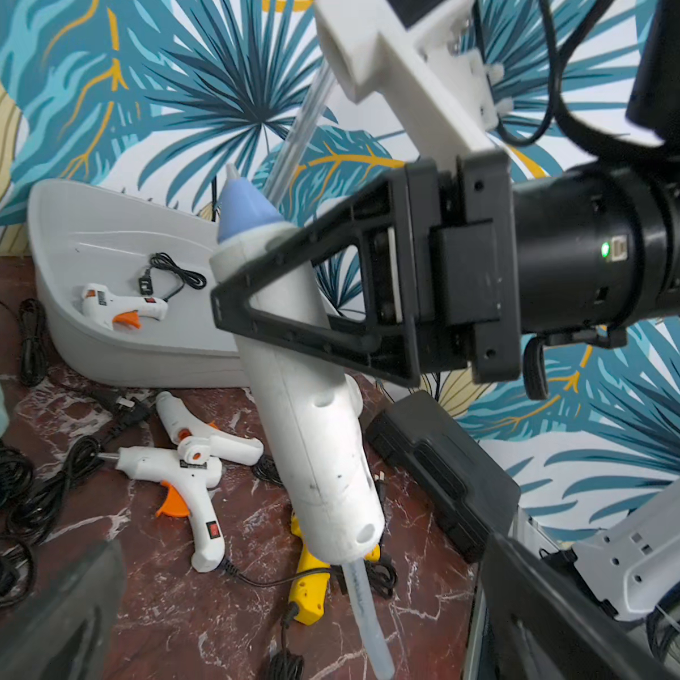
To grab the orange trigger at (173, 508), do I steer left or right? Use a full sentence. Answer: In the photo, the orange trigger at (173, 508) is found to the left of the gripper.
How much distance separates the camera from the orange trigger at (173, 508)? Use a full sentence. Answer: In camera coordinates, the orange trigger at (173, 508) has a depth of 36.2 cm.
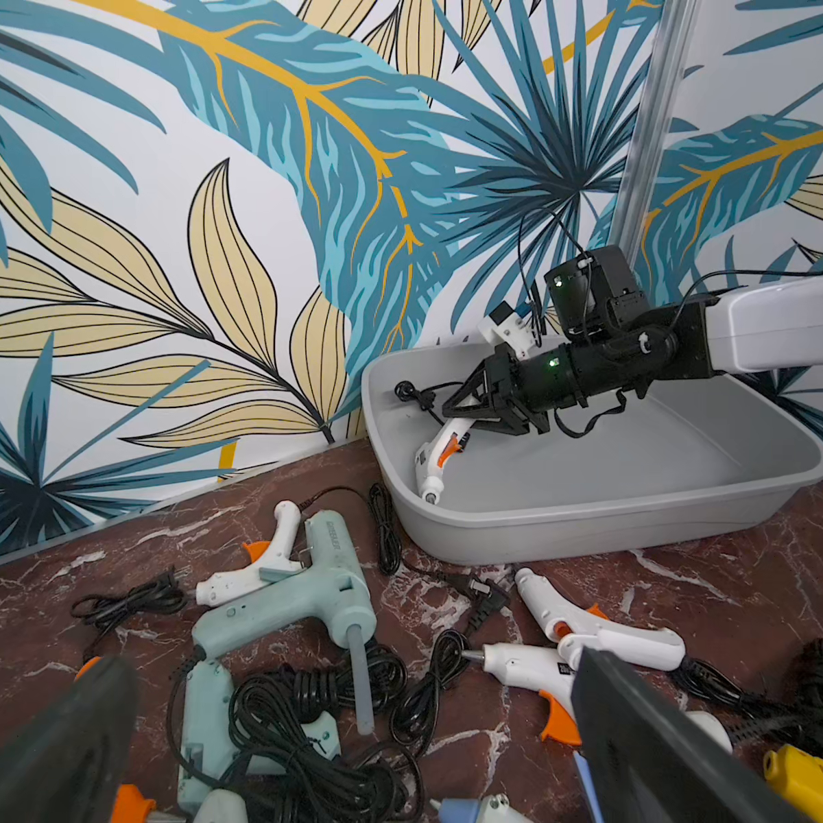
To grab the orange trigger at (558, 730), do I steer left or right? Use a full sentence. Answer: In the photo, the orange trigger at (558, 730) is found to the right of the gripper.
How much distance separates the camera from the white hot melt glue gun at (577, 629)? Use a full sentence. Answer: In camera coordinates, the white hot melt glue gun at (577, 629) has a depth of 37.3 cm.
